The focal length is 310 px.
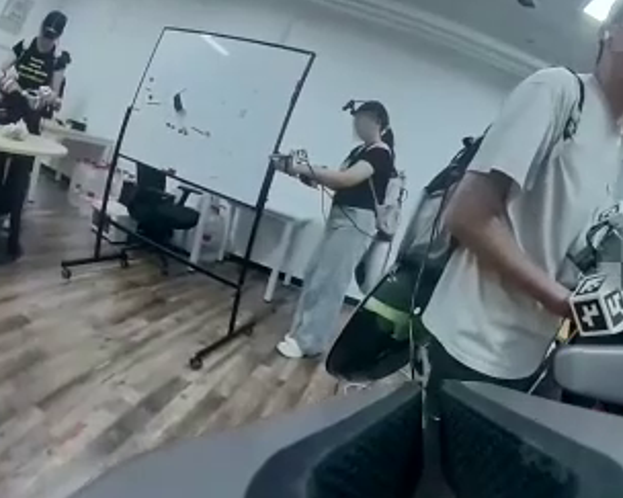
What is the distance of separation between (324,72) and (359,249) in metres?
2.226

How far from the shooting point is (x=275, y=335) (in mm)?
2241

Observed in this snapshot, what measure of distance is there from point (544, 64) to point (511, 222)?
9.215 feet

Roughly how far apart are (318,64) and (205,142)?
2118mm

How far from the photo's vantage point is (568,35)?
1.995m

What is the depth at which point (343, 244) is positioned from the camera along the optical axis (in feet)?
6.103

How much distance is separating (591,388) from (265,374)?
1.825 metres

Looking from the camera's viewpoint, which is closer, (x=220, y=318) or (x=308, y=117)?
(x=220, y=318)

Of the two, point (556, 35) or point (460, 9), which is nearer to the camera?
point (556, 35)

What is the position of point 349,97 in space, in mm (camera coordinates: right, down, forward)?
(312, -1568, 3063)

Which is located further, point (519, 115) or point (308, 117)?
point (308, 117)

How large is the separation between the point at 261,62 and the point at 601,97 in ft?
5.080

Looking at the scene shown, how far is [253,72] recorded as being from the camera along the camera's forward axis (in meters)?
1.533

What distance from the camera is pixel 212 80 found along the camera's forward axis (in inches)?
61.71

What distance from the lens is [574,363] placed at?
0.105 meters

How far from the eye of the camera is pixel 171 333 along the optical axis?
1.915 meters

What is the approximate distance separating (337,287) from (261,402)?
770mm

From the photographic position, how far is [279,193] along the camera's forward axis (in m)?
3.294

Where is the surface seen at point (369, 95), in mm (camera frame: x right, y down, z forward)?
(517, -1597, 3013)

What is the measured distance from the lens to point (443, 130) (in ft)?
9.410

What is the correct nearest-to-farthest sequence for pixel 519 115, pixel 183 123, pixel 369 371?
pixel 519 115
pixel 369 371
pixel 183 123

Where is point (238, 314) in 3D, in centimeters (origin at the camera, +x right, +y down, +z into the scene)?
(-54.3, 47.5, 240.8)

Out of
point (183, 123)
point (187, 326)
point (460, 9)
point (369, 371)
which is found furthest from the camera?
point (460, 9)
